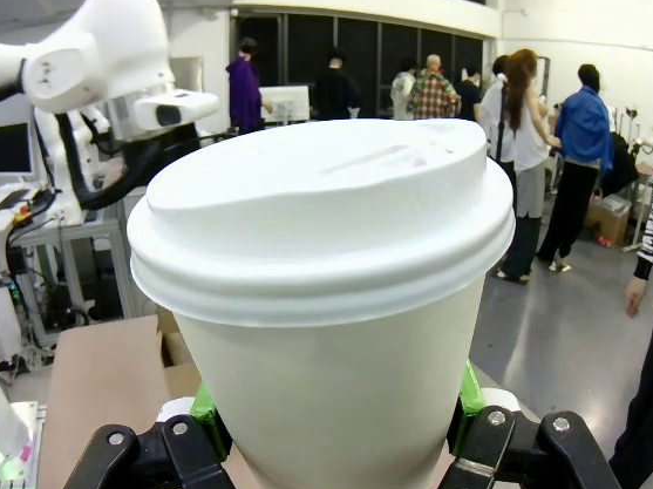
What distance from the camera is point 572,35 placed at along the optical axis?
5558 millimetres

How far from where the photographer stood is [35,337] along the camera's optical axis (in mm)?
2013

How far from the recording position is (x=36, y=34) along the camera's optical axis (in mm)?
4589

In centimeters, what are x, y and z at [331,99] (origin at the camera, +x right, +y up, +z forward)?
(5.3, 150.1, 423.4)

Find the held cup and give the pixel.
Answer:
[326, 311]

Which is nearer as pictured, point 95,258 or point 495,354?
point 495,354

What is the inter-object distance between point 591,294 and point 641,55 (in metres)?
4.374

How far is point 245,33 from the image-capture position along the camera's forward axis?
230.32 inches

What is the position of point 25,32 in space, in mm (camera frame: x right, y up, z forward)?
(-4317, 3088, 4487)

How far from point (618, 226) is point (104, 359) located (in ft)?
15.077

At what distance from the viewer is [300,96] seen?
4.916 m

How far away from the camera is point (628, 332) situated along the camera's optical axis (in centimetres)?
235.4

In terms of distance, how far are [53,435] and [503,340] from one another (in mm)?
2385

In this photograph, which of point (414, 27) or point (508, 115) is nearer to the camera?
point (508, 115)

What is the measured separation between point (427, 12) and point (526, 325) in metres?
6.136

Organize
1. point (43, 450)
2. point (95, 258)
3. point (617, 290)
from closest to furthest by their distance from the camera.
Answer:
point (43, 450), point (95, 258), point (617, 290)

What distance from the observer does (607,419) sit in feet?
5.506

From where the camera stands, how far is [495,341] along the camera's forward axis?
2.371 meters
